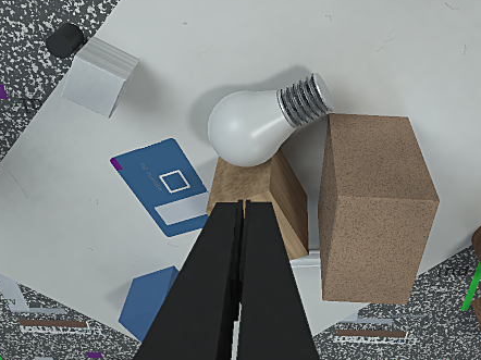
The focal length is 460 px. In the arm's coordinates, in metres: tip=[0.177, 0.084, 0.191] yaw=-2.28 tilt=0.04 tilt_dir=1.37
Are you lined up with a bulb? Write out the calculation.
Bulb: at (264, 120)
Going straight down, the gripper lands at: (271, 20)
Error right in the picture: about -0.002 m
Error up in the picture: about -0.045 m
Picture right, in the arm's axes = (cos(yaw), sin(yaw)) = (cos(-2.28), sin(-2.28)) = (-0.651, -0.759)
Picture up, in the arm's axes = (-sin(yaw), cos(yaw)) = (0.759, -0.651)
Move = error right * picture right + error up * picture up = -0.002 * (-0.651, -0.759) + (-0.045) * (0.759, -0.651) = (-0.033, 0.031) m
Target = tip + move = (0.177, 0.084) + (-0.033, 0.031) = (0.144, 0.115) m
Length of the move = sqrt((-0.033)^2 + 0.031^2) = 0.045 m
Lined up (within 0.02 m)? 0.045 >= 0.02, so no
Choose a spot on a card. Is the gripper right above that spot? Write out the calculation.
Card: at (165, 186)
Going straight down, the gripper lands at: (271, 20)
Error right in the picture: about -0.080 m
Error up in the picture: about -0.129 m
Picture right, in the arm's axes = (cos(yaw), sin(yaw)) = (cos(-2.28), sin(-2.28)) = (-0.651, -0.759)
Picture up, in the arm's axes = (-sin(yaw), cos(yaw)) = (0.759, -0.651)
Move = error right * picture right + error up * picture up = -0.080 * (-0.651, -0.759) + (-0.129) * (0.759, -0.651) = (-0.046, 0.145) m
Target = tip + move = (0.177, 0.084) + (-0.046, 0.145) = (0.131, 0.229) m
Length of the move = sqrt((-0.046)^2 + 0.145^2) = 0.152 m
Lined up (within 0.02 m)? 0.152 >= 0.02, so no
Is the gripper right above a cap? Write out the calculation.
Cap: at (64, 40)
Going straight down, the gripper lands at: (271, 20)
Error right in the picture: about -0.118 m
Error up in the picture: about -0.007 m
Picture right, in the arm's axes = (cos(yaw), sin(yaw)) = (cos(-2.28), sin(-2.28)) = (-0.651, -0.759)
Picture up, in the arm's axes = (-sin(yaw), cos(yaw)) = (0.759, -0.651)
Move = error right * picture right + error up * picture up = -0.118 * (-0.651, -0.759) + (-0.007) * (0.759, -0.651) = (0.072, 0.094) m
Target = tip + move = (0.177, 0.084) + (0.072, 0.094) = (0.249, 0.178) m
Length of the move = sqrt(0.072^2 + 0.094^2) = 0.118 m
Lined up (within 0.02 m)? 0.118 >= 0.02, so no
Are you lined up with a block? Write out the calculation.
Block: at (267, 187)
Going straight down, the gripper lands at: (271, 20)
Error right in the picture: about 0.000 m
Error up in the picture: about -0.083 m
Picture right, in the arm's axes = (cos(yaw), sin(yaw)) = (cos(-2.28), sin(-2.28)) = (-0.651, -0.759)
Picture up, in the arm's axes = (-sin(yaw), cos(yaw)) = (0.759, -0.651)
Move = error right * picture right + error up * picture up = 0.000 * (-0.651, -0.759) + (-0.083) * (0.759, -0.651) = (-0.063, 0.054) m
Target = tip + move = (0.177, 0.084) + (-0.063, 0.054) = (0.114, 0.138) m
Length of the move = sqrt((-0.063)^2 + 0.054^2) = 0.083 m
Lined up (within 0.02 m)? 0.083 >= 0.02, so no
